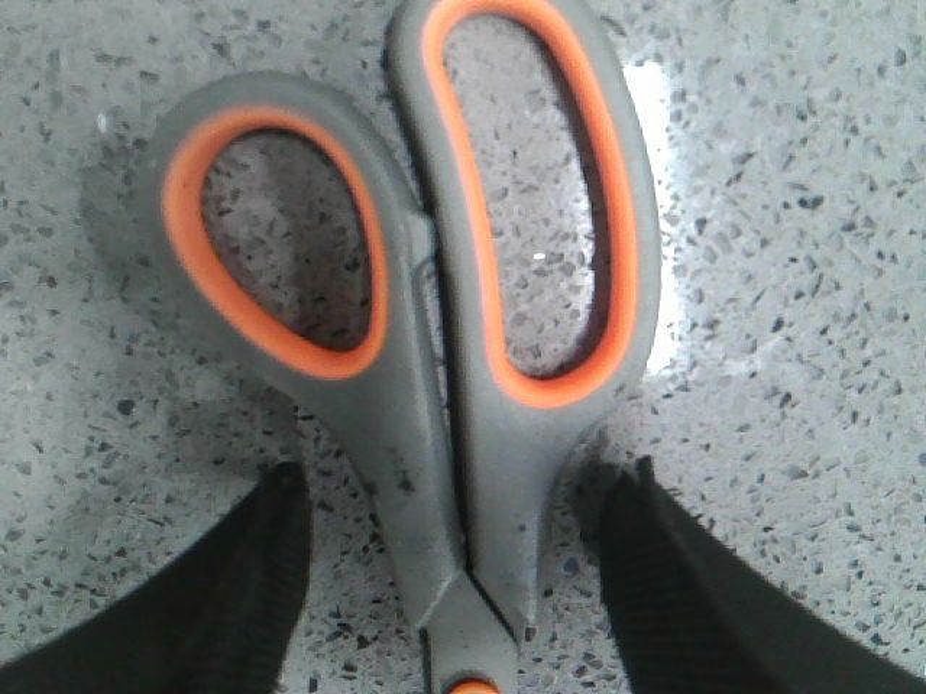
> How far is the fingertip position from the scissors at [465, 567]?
0.8cm
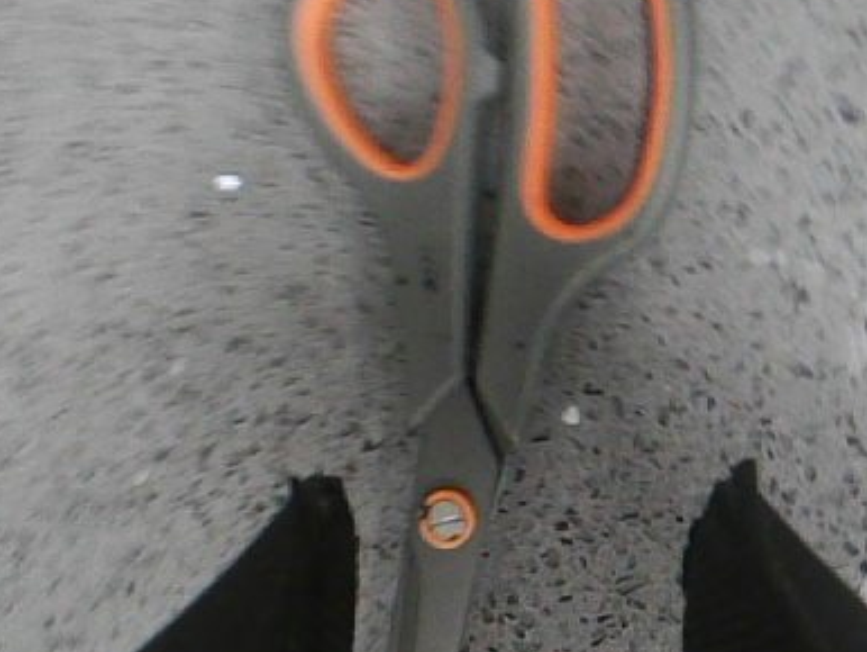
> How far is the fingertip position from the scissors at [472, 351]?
8.7cm
